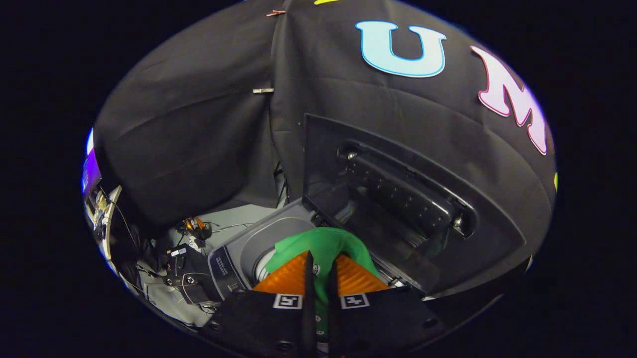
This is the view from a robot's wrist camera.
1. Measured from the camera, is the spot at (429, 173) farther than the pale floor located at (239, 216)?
No
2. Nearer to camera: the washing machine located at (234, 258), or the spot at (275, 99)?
The washing machine located at (234, 258)
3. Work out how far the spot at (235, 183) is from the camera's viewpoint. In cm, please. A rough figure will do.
Roughly 98 centimetres
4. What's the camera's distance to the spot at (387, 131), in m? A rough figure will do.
Roughly 0.51 metres
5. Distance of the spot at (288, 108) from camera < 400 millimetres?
No
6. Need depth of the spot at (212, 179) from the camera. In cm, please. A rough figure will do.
Roughly 85 centimetres
